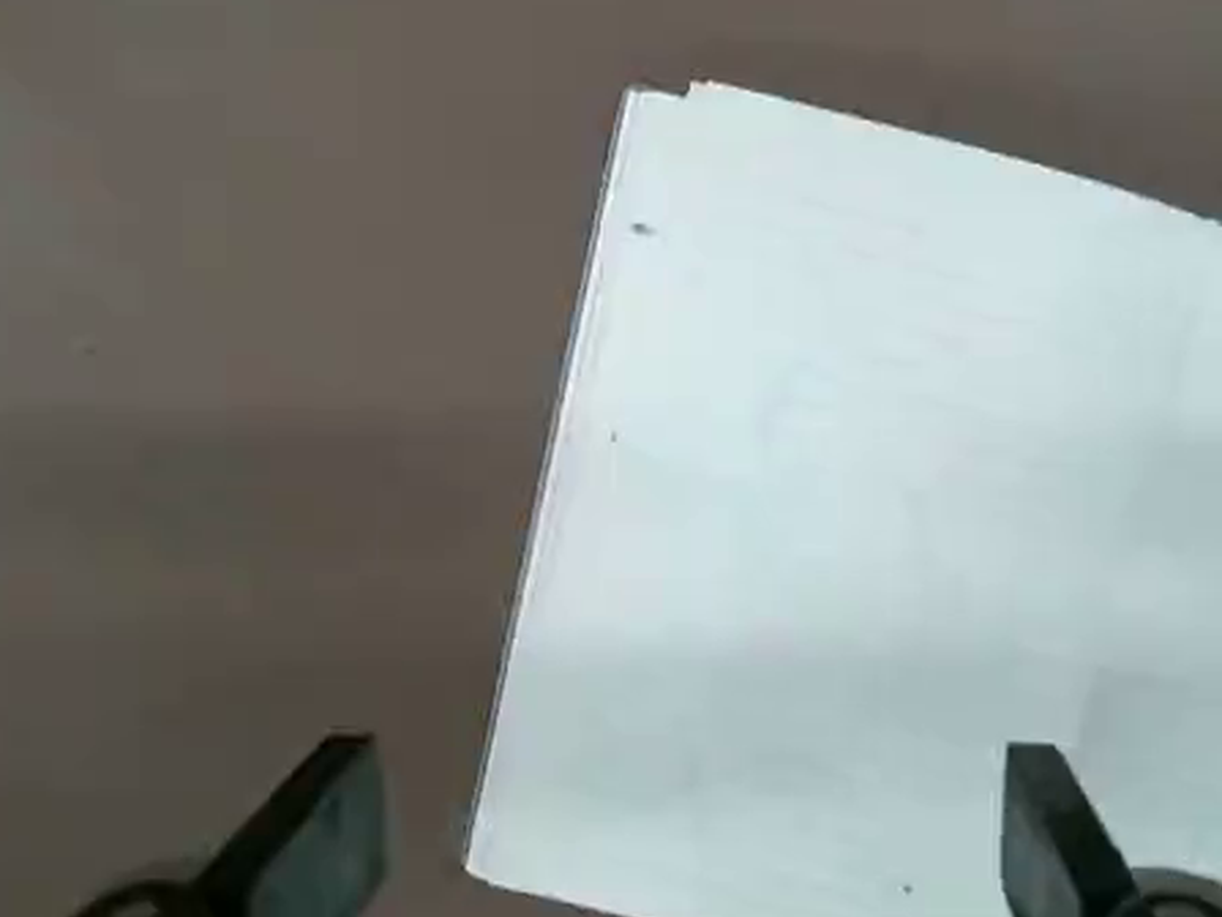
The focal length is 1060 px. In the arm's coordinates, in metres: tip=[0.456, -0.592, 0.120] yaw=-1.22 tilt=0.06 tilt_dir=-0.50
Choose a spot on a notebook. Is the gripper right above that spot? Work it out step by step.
Notebook: pixel (958, 451)
Spot straight below the gripper: (709, 570)
Offset right in the image ~ 0.064 m
Offset up in the image ~ 0.031 m
Image right, in the arm's axes = (cos(yaw), sin(yaw)) = (cos(-1.22), sin(-1.22)) = (0.344, -0.939)
Image up, in the arm's axes = (-sin(yaw), cos(yaw)) = (0.939, 0.344)
Move = offset right * image right + offset up * image up = 0.064 * (0.344, -0.939) + 0.031 * (0.939, 0.344) = (0.051, -0.049) m
Goal = tip + move = (0.456, -0.592) + (0.051, -0.049) = (0.507, -0.641) m
Length of the move = sqrt(0.051**2 + (-0.049)**2) = 0.071 m
Lined up (within 0.02 m)? 0.071 >= 0.02, so no
